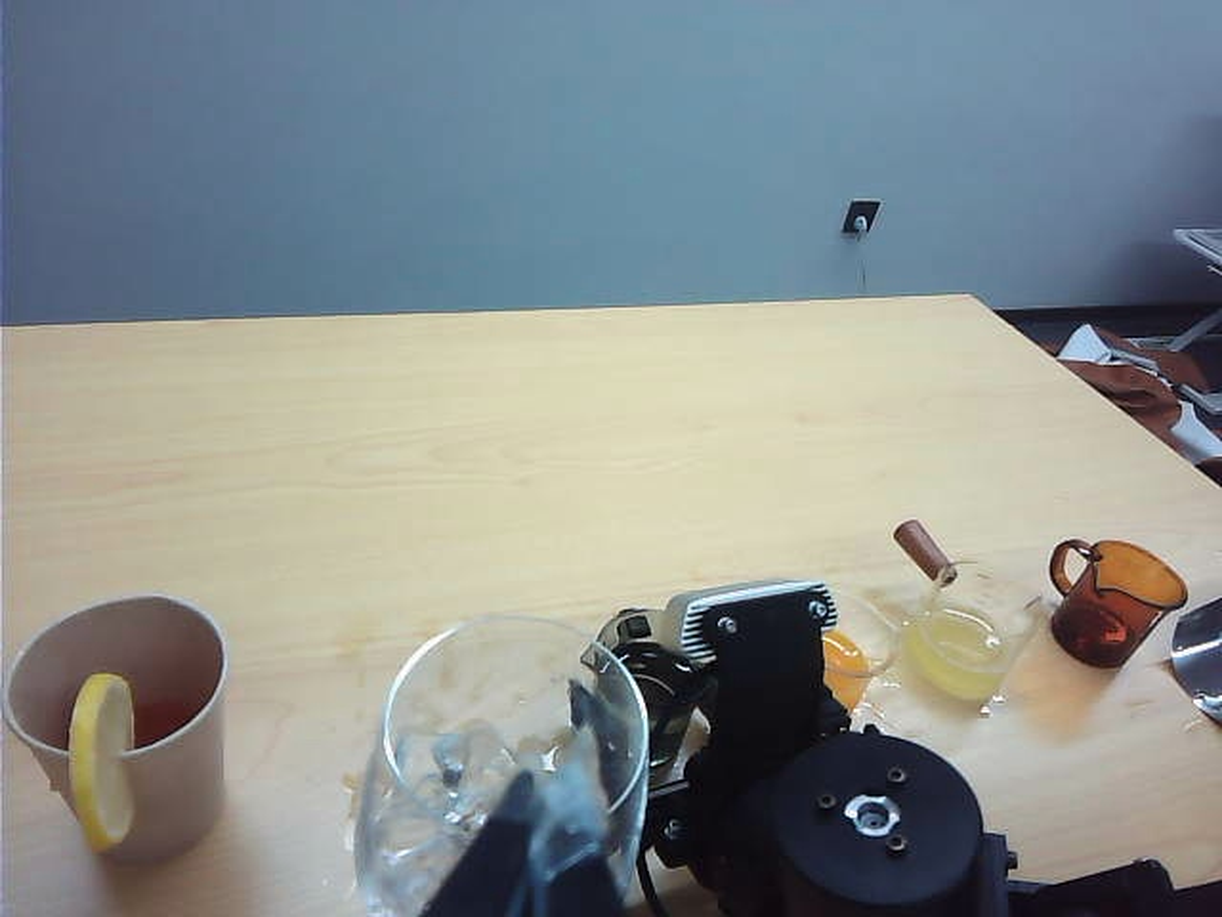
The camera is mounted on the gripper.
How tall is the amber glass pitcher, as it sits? 5.8 cm
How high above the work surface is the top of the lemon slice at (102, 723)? 11.5 cm
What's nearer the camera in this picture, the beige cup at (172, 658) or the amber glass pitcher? the beige cup
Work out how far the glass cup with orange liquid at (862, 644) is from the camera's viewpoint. 52.7 cm
